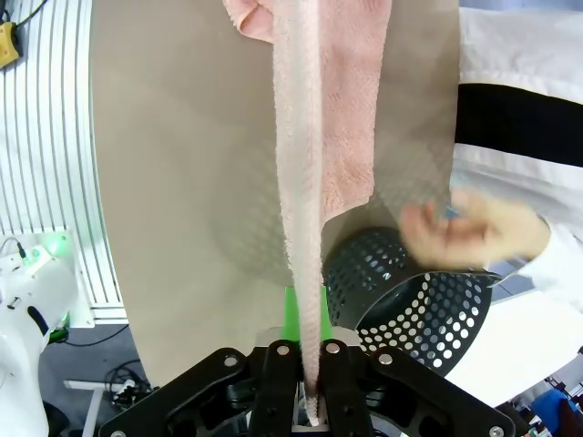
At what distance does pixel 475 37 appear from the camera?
437mm

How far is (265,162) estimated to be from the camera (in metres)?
0.478

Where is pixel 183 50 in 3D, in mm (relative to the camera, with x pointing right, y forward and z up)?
(-152, 396, 241)

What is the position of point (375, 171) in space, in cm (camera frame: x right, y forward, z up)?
(13.5, 51.9, 8.5)

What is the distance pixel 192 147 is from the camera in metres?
0.448

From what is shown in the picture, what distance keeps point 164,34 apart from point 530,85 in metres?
0.525

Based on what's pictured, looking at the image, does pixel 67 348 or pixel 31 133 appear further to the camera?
pixel 67 348

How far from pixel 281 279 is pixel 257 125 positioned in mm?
256

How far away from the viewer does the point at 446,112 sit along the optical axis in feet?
1.662

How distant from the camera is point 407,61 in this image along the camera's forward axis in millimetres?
463

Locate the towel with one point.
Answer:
(305, 182)

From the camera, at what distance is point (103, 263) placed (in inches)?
23.99

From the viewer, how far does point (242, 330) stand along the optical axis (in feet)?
1.884

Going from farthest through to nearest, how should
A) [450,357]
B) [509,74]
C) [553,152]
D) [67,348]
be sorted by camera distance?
[67,348]
[450,357]
[509,74]
[553,152]

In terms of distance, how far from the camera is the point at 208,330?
1.838 feet

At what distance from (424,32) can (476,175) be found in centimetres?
26.0

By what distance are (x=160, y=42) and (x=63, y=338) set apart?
0.671 meters
